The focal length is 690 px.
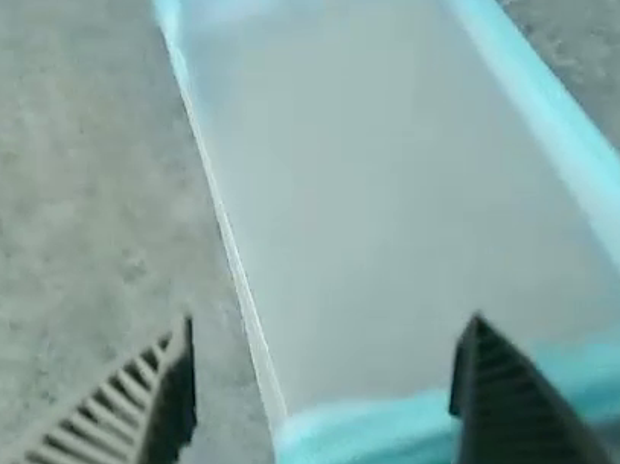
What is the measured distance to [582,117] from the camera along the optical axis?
24.2 centimetres

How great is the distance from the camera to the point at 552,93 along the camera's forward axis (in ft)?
0.828

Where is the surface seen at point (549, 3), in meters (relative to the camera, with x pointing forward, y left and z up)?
(0.292, -0.099, 0.095)

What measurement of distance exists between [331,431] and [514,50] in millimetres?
173

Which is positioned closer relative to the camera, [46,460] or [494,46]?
[46,460]

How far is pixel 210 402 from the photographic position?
0.690 ft

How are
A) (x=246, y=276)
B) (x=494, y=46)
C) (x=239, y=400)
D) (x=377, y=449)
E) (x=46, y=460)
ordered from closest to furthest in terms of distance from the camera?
(x=46, y=460), (x=377, y=449), (x=239, y=400), (x=246, y=276), (x=494, y=46)

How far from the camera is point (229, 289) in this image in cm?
23.3

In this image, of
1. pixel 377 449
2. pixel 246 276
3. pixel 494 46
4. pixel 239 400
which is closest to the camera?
pixel 377 449

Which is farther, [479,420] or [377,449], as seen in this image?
[377,449]

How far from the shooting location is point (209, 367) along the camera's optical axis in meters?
0.217

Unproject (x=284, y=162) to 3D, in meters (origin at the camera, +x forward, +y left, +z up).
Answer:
(0.262, 0.010, 0.027)

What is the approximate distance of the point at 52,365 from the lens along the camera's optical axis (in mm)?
226

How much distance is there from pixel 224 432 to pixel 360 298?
0.060 metres

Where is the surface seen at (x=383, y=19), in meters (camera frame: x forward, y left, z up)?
(0.302, -0.032, 0.093)

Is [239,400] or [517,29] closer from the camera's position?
[239,400]

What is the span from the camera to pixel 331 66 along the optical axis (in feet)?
0.950

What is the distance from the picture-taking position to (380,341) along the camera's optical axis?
0.214 meters

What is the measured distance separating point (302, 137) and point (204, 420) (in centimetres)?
11.6

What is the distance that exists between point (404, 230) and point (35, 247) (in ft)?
0.454

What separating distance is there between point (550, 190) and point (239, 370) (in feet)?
0.392

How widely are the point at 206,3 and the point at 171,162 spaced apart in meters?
0.094

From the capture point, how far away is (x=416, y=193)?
244 millimetres
